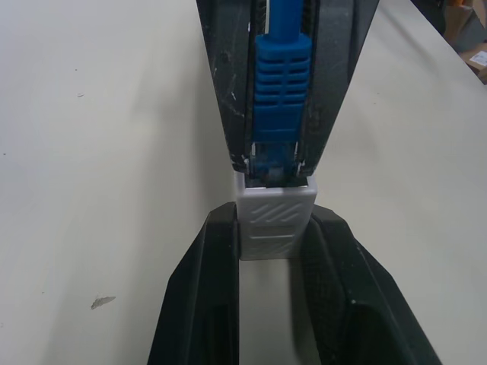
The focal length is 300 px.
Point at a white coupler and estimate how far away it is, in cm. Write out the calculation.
Location: (275, 217)
Opposite edges: (237, 216), (310, 216)
Apparent span = 310 - 237 = 73 px
Actual span ≈ 1.9 cm
Distance from the camera = focal length × actual span / apparent span = 300 × 1.9 / 73 = 7.8 cm
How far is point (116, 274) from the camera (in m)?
0.091
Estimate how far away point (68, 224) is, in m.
0.102
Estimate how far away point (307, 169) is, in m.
0.068
